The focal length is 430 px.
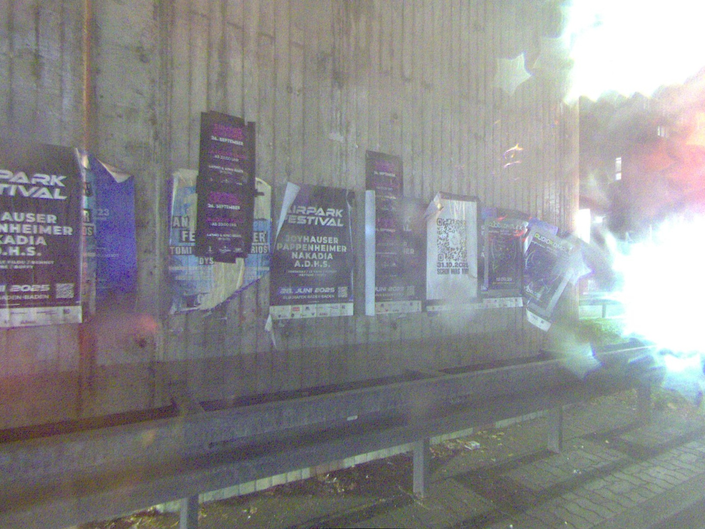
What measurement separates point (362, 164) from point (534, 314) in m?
2.06

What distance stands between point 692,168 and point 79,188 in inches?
2453

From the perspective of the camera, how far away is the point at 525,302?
3867 mm

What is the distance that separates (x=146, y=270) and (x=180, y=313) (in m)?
0.29

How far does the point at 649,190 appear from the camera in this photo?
43862mm

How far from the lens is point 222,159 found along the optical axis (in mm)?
2565

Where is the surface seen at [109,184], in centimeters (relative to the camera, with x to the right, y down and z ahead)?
(-129, -41, 235)

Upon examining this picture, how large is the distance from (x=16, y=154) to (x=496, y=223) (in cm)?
328

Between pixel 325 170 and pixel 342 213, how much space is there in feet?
0.97

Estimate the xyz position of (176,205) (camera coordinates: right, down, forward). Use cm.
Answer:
(-98, -32, 245)

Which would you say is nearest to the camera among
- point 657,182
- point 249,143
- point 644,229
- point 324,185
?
point 249,143

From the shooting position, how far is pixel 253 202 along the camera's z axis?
268 centimetres

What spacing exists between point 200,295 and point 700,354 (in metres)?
4.30

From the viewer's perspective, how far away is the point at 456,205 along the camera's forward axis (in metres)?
3.52

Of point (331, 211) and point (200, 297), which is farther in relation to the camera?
point (331, 211)

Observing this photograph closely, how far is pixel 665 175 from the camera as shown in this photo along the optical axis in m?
45.4

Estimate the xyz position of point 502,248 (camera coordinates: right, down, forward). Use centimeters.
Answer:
(133, -13, 380)

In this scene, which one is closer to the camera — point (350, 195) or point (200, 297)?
point (200, 297)

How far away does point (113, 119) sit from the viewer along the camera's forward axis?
2312 mm

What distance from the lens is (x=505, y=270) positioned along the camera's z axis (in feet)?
12.6

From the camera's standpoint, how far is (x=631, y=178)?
4216 centimetres

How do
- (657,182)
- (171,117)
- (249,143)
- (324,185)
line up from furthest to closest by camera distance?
(657,182)
(324,185)
(249,143)
(171,117)

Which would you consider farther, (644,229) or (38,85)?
(644,229)
